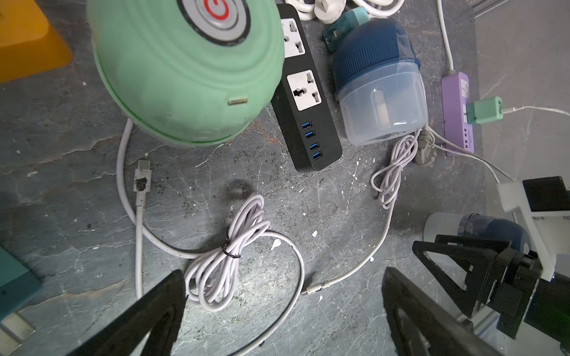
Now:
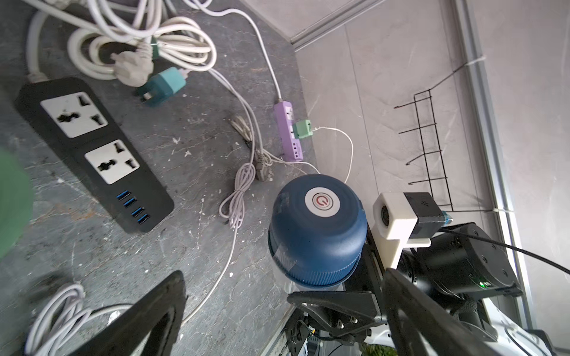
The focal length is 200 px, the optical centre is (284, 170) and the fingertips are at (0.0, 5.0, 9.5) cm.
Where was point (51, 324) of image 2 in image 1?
[244, 222]
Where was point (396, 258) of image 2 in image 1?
out of view
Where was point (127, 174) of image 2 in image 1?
[312, 106]
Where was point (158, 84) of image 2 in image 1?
[349, 19]
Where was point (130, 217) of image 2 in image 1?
[308, 149]
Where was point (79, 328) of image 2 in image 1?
[255, 239]
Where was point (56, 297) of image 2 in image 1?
[251, 199]
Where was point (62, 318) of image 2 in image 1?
[251, 220]
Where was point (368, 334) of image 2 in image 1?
out of view
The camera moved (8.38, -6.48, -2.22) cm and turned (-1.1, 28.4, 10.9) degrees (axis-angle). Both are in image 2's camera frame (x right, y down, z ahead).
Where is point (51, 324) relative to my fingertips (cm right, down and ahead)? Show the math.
Same point in image 1: (244, 222)
Lens distortion: small
With the camera's turn undone = (244, 222) rotated by (1.1, -28.4, -10.9) degrees = (134, 250)
Shift in x = 134 - 51 = 83 px
Pixels from centre = 134 - 284 = -150 px
Depth = (focal length * move right - pixels from centre * move ahead) / shift = (200 * 8.38 - (-150) * (-2.22)) / 83 = (1676 - 333) / 83 = 1343 / 83 = 16.2 cm
Right of the camera ~ -18.9 cm
Down from the camera ~ 11.8 cm
Offset = (right, down, depth) - fingertips = (-18.9, 11.8, 16.2) - (0.0, 5.0, 9.5) = (-18.9, 6.8, 6.7) cm
Between the fingers? no
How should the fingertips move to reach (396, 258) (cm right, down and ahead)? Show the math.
Same point in image 1: out of view, so can't triangulate
Depth ~ 18.6 cm
Right of the camera ~ 10.5 cm
Down from the camera ~ 7.7 cm
Offset = (right, down, depth) - fingertips = (10.5, 7.7, 18.6) - (0.0, 5.0, 9.5) = (10.5, 2.7, 9.1) cm
Between the fingers? no
